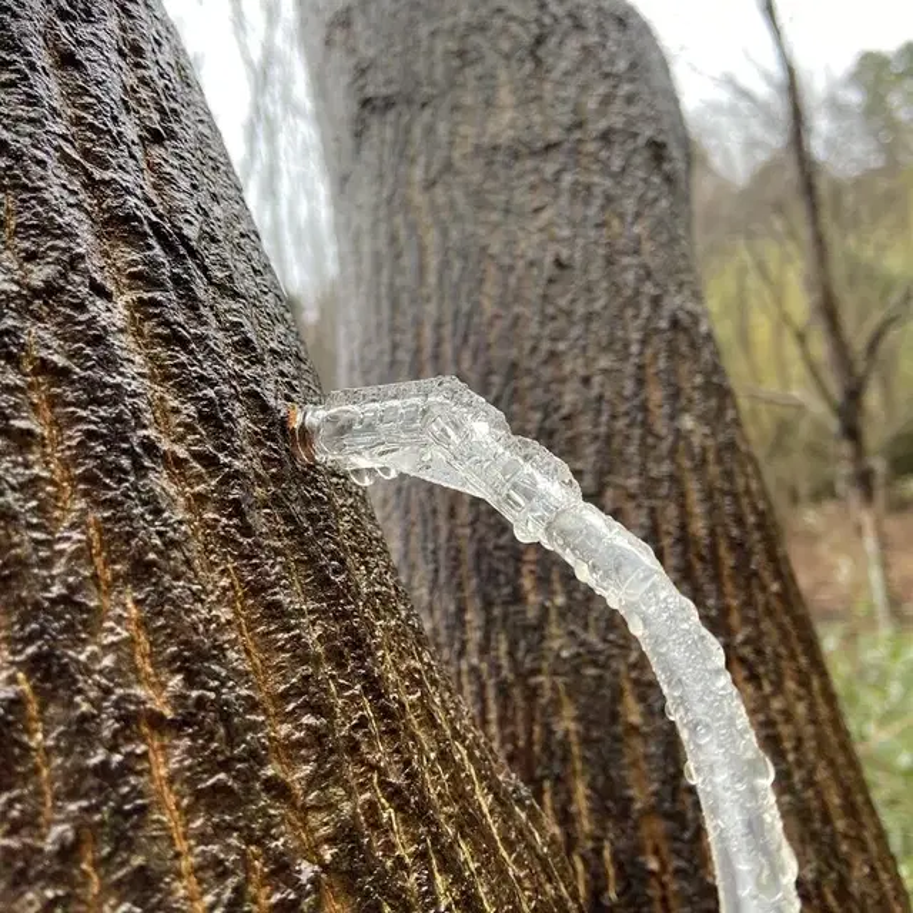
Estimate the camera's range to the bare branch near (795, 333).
The camera is 4198 mm from the bare branch near (795, 333).
